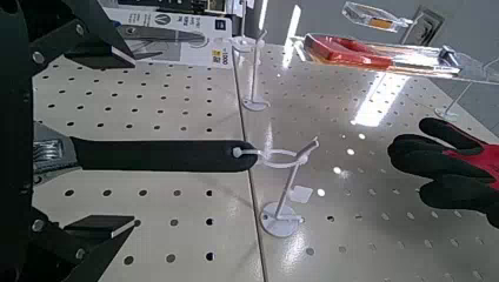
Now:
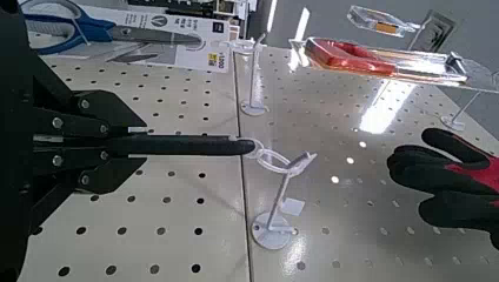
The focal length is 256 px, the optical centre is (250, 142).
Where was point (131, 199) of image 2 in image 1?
[142, 193]
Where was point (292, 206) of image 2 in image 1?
[301, 193]
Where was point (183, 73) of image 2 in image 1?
[184, 70]
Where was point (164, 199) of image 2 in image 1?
[174, 192]
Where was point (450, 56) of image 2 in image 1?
[442, 50]
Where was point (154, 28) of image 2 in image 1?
[158, 27]
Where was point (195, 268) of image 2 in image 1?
[210, 256]
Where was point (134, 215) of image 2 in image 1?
[147, 209]
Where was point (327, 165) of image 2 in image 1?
[329, 156]
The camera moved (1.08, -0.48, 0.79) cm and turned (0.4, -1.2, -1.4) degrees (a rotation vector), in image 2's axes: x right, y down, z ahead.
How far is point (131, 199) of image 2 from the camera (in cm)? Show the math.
Match in image 1: (142, 193)
Lens distortion: small
With the camera's turn undone = (142, 193) rotated by (-0.4, 1.2, 1.4) degrees = (147, 192)
Disparity in x = 147 - 131 = 16 px
Pixels from centre = 147 - 250 = -103 px
Depth = (focal length * move right - pixels from centre * move ahead) / disparity = (256 * 1.08 - (-103) * 0.79) / 16 = (276.48 - (-81.37)) / 16 = 357.85 / 16 = 22.4 cm
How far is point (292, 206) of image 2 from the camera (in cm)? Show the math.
Match in image 1: (301, 193)
Lens distortion: small
With the camera's turn undone = (301, 193) rotated by (-0.4, 1.2, 1.4) degrees = (305, 196)
Disparity in x = 305 - 292 = 13 px
Pixels from centre = 305 - 250 = 55 px
Depth = (focal length * move right - pixels from centre * move ahead) / disparity = (256 * 1.08 - 55 * 0.79) / 13 = (276.48 - 43.45) / 13 = 233.03 / 13 = 17.9 cm
